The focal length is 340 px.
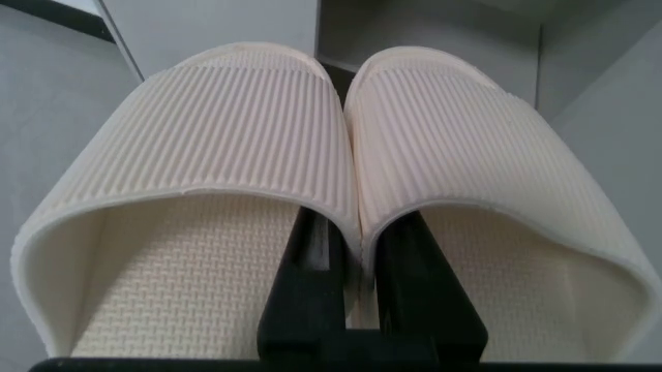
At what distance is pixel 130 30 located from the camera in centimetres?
38.8

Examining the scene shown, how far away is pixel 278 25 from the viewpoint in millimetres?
332

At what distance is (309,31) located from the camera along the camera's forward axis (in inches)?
12.96

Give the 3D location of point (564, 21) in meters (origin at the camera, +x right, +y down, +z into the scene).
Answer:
(0.308, -0.216, 0.436)

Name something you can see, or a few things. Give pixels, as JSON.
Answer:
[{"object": "white slippers", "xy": [238, 134]}]

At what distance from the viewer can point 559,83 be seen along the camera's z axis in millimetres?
395

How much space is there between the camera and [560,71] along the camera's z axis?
0.40 meters

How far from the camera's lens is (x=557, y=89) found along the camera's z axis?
0.40 metres

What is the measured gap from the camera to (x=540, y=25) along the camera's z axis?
501mm

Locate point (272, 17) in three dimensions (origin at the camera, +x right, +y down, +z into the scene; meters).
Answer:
(-0.056, -0.165, 0.327)

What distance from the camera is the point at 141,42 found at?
400 mm
